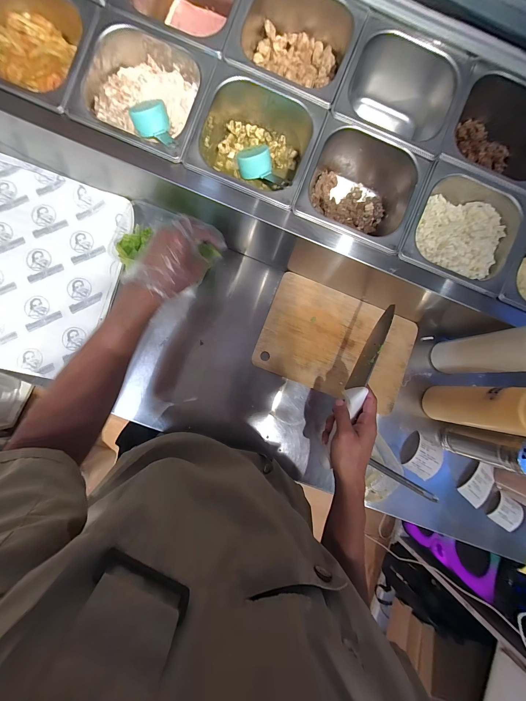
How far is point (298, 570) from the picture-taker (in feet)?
0.770

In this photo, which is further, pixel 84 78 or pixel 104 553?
pixel 84 78

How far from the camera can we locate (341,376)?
539mm

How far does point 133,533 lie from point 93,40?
2.049 feet

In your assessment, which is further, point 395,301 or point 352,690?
point 395,301

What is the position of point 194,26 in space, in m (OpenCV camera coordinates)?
(-0.115, -0.544, 0.461)

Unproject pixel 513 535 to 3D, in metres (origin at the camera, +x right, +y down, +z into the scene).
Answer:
(0.502, 0.371, 0.551)

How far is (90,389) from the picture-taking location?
1.016 ft

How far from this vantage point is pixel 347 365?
1.783 ft

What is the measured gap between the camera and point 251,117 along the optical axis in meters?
0.469

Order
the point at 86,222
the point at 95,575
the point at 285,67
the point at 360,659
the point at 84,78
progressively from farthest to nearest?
the point at 86,222
the point at 285,67
the point at 84,78
the point at 360,659
the point at 95,575

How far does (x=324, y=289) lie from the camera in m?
0.550

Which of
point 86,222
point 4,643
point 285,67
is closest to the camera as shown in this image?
point 4,643

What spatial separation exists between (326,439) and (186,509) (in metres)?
0.244

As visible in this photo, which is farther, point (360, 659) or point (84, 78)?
point (84, 78)

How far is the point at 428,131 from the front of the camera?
0.458 meters

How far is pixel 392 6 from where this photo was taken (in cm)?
42.6

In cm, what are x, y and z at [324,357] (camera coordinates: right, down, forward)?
(12.1, 1.4, 54.0)

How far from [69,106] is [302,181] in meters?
0.352

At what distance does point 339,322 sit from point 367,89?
40.5 centimetres

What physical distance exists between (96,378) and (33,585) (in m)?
0.210

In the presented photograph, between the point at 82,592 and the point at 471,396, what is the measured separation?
1.742 feet

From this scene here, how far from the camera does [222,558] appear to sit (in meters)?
0.229
